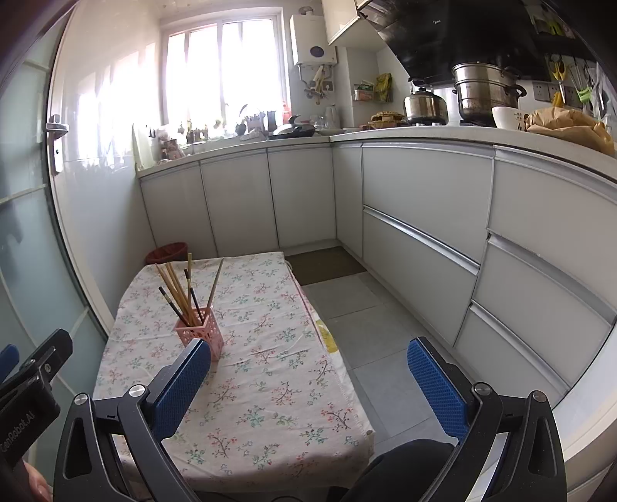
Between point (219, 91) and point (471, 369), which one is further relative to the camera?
point (219, 91)

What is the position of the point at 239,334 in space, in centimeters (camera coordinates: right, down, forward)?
(-16.7, 14.8, 53.1)

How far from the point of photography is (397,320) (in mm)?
961

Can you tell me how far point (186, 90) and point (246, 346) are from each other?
201.9 cm

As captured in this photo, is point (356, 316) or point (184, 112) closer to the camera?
point (356, 316)

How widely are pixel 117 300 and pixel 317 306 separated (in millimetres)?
902

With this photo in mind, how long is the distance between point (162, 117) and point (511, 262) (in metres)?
2.266

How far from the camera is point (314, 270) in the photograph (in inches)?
55.23

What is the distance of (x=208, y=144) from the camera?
141.6cm

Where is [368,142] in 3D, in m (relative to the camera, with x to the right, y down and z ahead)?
(0.260, -0.570, 0.914)

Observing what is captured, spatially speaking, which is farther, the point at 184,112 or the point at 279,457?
the point at 184,112

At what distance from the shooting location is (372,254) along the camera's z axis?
116.0cm

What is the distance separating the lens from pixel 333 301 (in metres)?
1.126

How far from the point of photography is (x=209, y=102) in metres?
1.422

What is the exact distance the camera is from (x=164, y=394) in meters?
0.065

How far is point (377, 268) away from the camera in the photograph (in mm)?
1144

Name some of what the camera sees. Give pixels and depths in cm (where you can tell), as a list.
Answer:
- tiled floor (366,321): 98.2 cm
- paper bag (571,128)
- cabinet drawers (424,239): 74.6 cm
- steel pots (486,93)

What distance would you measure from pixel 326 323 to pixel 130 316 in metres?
0.761
